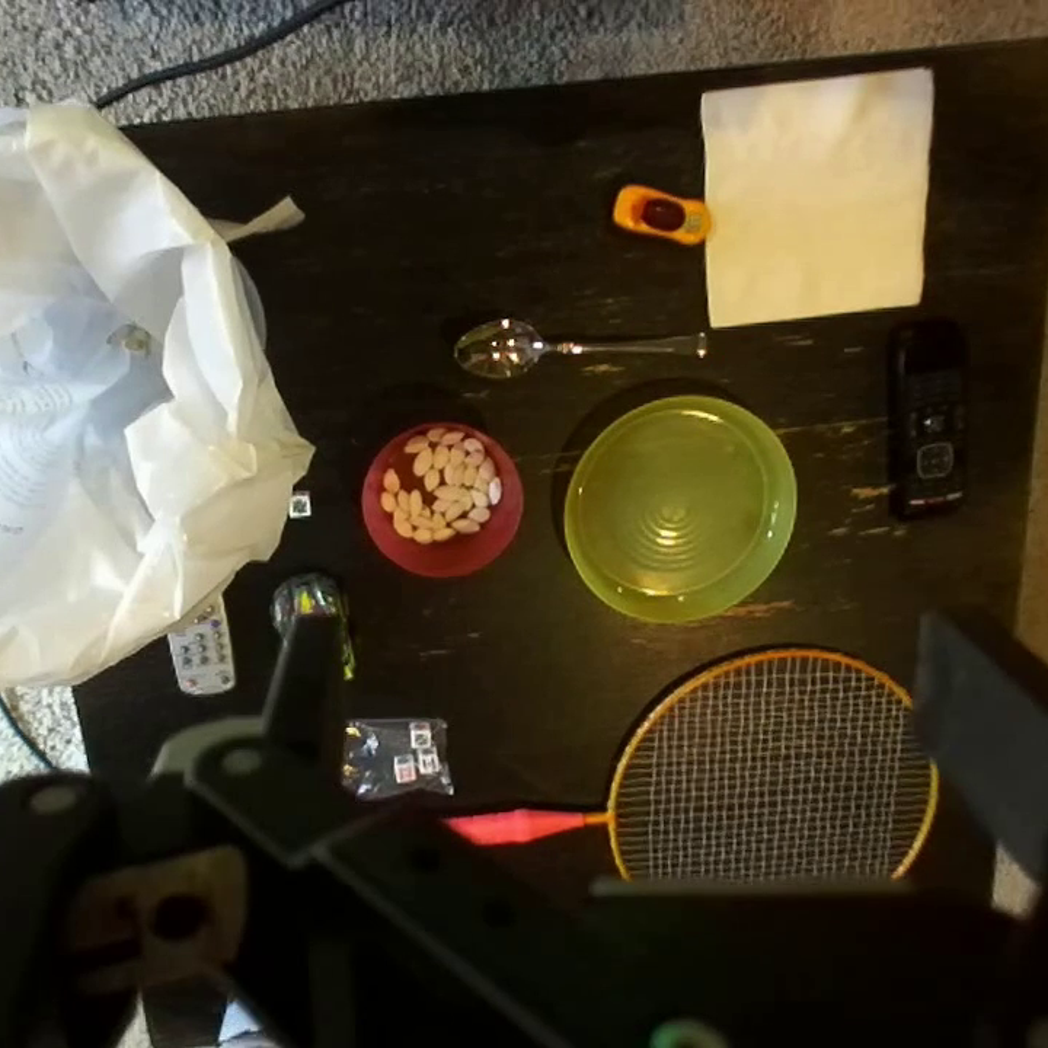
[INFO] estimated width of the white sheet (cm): 16
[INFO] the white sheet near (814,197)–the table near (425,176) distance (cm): 28
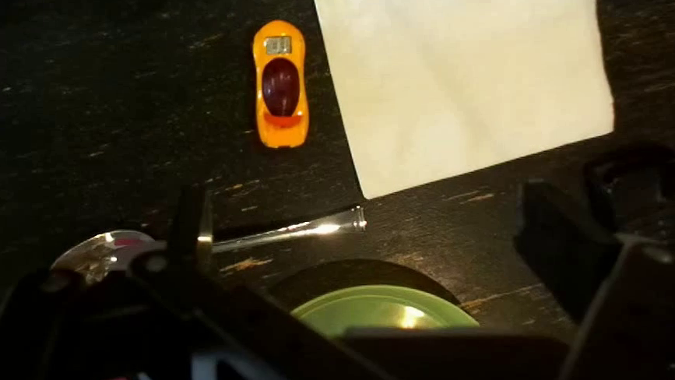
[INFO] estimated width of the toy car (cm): 3
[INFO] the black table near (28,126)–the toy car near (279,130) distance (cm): 15
